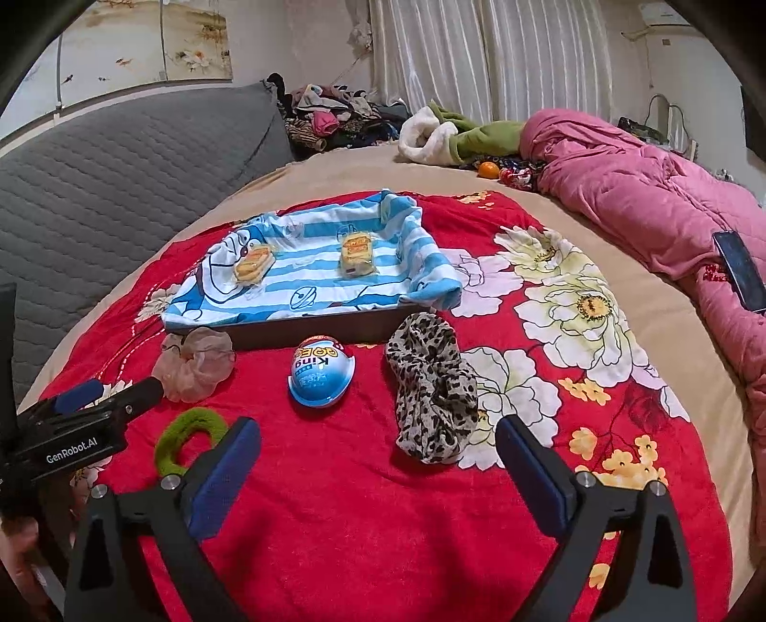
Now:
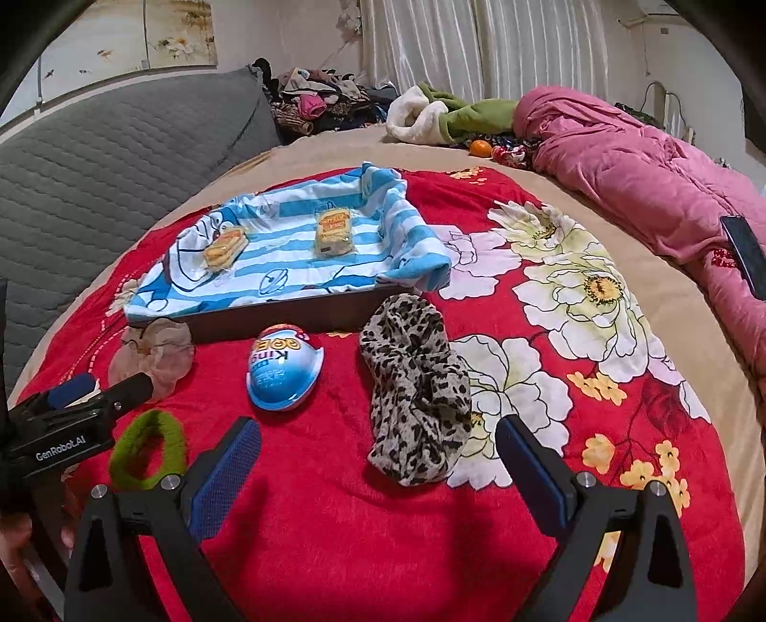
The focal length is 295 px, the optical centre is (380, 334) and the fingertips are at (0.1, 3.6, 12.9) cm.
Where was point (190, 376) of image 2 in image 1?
[231, 379]
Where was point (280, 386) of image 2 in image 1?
[322, 386]
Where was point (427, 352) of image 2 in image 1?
[442, 360]
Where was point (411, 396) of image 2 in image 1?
[431, 393]
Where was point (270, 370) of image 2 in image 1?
[313, 373]
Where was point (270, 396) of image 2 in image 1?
[311, 395]
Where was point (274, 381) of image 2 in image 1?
[317, 382]
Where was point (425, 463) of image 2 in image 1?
[442, 444]
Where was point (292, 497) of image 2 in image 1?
[331, 478]
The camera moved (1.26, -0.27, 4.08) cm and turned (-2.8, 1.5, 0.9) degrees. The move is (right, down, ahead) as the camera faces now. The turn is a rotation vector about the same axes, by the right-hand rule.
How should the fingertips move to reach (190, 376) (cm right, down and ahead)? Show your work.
Match in image 1: (231, 379)
Lens distortion: too large to triangulate
Depth ≈ 21.5 cm
Right of the camera ≈ -16.5 cm
Down from the camera ≈ 3.7 cm
Offset = (right, down, depth) - fingertips = (-16.5, 3.7, 21.5) - (0.1, 3.6, 12.9) = (-16.6, 0.1, 8.6) cm
Between the fingers? no
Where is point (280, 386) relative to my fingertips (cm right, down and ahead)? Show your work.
Match in image 1: (322, 386)
Lens distortion: too large to triangulate
Depth ≈ 16.4 cm
Right of the camera ≈ -5.9 cm
Down from the camera ≈ 3.1 cm
Offset = (right, down, depth) - fingertips = (-5.9, 3.1, 16.4) - (0.1, 3.6, 12.9) = (-6.0, -0.5, 3.5) cm
Between the fingers? no
